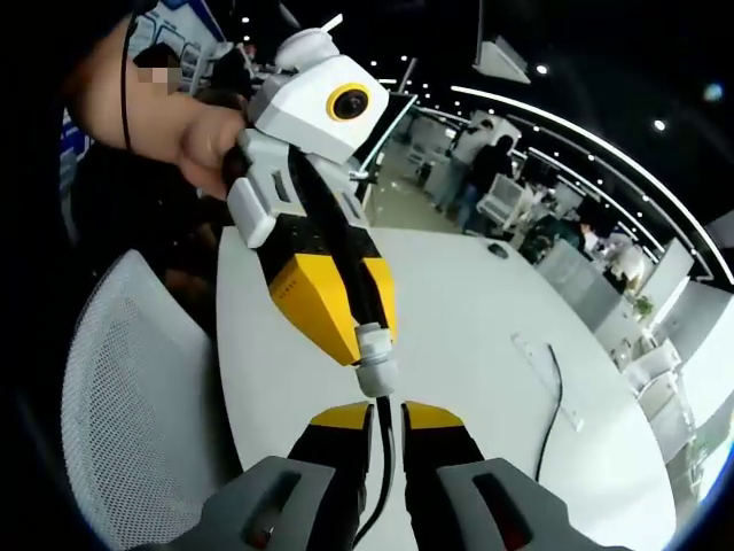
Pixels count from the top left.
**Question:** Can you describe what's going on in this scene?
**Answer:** A wide-angle view looks over a white table in a busy indoor workspace, with a gripper's fingers at the bottom and a dark cable running between them. A person's hand is at a white, black and yellow device on the left side of the table. In the background, people stand and sit among desks and chairs under a dark ceiling with bright strip lights.

**Question:** Checking: how far is the spot at pixel 461,176 from my camera right now? Answer in millimeters. No need to be exact.
**Answer:** about 3022 mm

**Question:** How much distance separates the camera from the spot @ 375,358? Answer in millimeters. No need to be exact.
**Answer:** about 100 mm

**Question:** From where this photo was taken, how far away is the spot at pixel 515,460? Answer in millimeters. No need to be exact.
**Answer:** about 265 mm

**Question:** depth of the spot at pixel 411,133
Answer in millimeters. No need to be exact.
**Answer:** about 4361 mm

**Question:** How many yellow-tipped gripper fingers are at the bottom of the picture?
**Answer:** Two fingers

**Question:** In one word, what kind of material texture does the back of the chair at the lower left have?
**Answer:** Mesh

